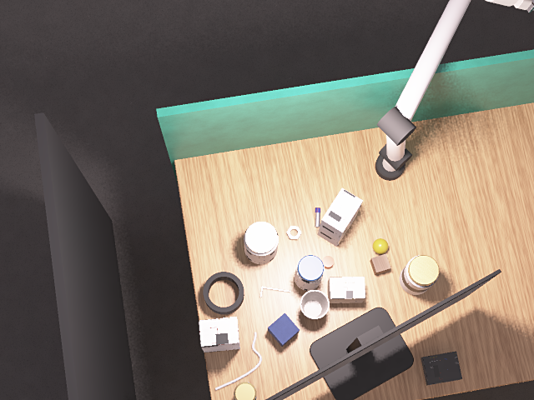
The real-world distance between the point at <285, 316> and the box seen at <346, 290> is approximately 0.16 m.
By my estimate, the block seen at <380, 264> is 2.42 m from the camera.
Along the camera's viewing axis, the box seen at <346, 290> is 2.36 m out.
Of the point at <121, 337> and the point at <425, 267>, the more remote from the camera is the point at <121, 337>.
The monitor seen at <373, 362> sits 2.39 m from the camera.
The segment joining the point at <228, 17> and the block seen at <380, 264> has a length of 1.23 m.
